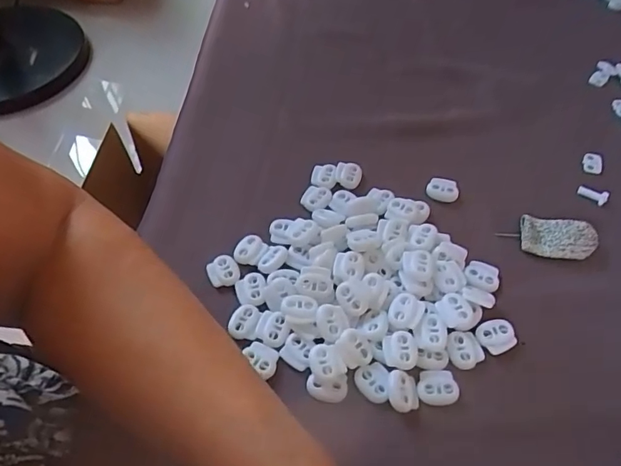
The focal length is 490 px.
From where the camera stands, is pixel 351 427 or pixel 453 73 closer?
pixel 351 427

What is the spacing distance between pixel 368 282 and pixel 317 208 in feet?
0.25

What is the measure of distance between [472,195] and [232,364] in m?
0.21

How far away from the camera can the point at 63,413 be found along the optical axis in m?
0.31

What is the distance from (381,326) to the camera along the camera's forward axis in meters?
0.28

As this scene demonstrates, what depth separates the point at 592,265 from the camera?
0.32 meters

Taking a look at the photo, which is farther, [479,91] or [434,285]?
[479,91]

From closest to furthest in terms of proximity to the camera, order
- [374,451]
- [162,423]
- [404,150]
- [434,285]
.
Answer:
[162,423] → [374,451] → [434,285] → [404,150]

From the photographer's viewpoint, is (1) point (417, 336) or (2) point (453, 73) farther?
(2) point (453, 73)

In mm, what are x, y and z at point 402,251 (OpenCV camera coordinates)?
(58, 12, 311)

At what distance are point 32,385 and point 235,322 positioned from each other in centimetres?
14.0

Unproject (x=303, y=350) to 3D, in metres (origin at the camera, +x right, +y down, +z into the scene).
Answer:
(-0.004, 0.068, 0.284)

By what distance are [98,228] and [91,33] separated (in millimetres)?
1524

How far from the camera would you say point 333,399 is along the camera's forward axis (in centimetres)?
26.9

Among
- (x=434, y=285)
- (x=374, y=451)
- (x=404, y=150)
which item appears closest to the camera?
(x=374, y=451)

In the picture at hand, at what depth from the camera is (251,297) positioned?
12.02 inches

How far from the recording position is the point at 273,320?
29.4cm

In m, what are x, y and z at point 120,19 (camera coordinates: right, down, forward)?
(-0.571, -0.641, 1.474)

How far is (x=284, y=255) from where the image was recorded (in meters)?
0.32

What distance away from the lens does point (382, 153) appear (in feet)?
1.34

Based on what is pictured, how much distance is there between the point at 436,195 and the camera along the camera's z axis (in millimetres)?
353

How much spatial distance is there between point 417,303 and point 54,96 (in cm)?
132.0

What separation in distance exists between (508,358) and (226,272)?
177 millimetres
